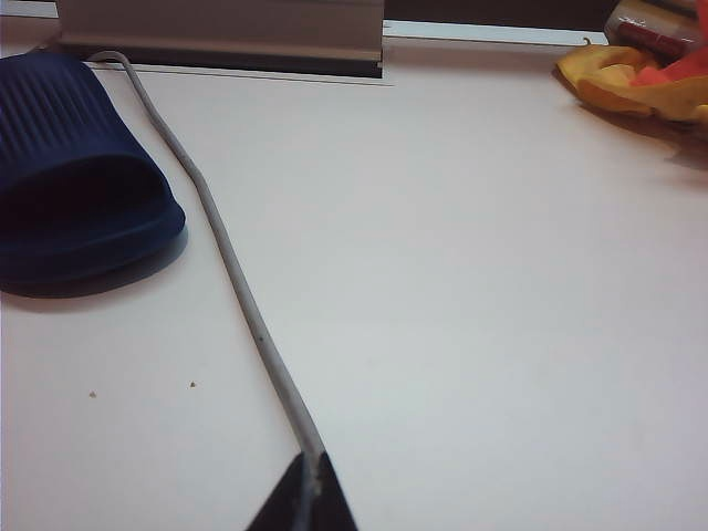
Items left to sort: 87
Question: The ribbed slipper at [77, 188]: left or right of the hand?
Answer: left

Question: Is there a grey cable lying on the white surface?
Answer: Yes, a grey cable runs across the white surface.

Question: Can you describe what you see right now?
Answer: I see a white surface with a dark blue ribbed object on the left, a grey cable running toward me, a grey-brown panel at the back, and some yellow and red-orange material in the top right corner.

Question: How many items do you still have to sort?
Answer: I still have 87 items to sort.

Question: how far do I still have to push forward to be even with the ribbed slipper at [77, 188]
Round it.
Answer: 8 in

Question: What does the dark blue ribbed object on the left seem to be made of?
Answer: It seems to be made of rubber or soft plastic.

